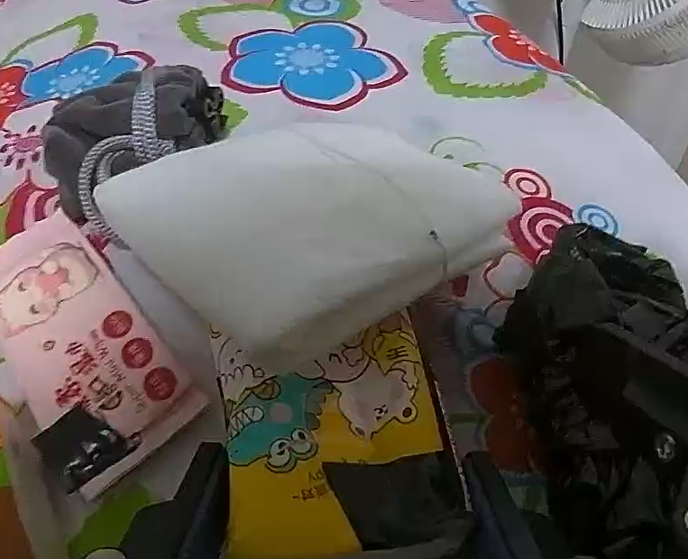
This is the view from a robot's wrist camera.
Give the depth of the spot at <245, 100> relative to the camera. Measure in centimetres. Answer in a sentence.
The distance from the camera to the spot at <245, 100> comes out to 22.0 centimeters.

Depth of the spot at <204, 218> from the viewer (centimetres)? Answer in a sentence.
The scene depth at the spot at <204, 218> is 11.2 centimeters.

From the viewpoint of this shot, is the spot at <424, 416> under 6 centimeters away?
no

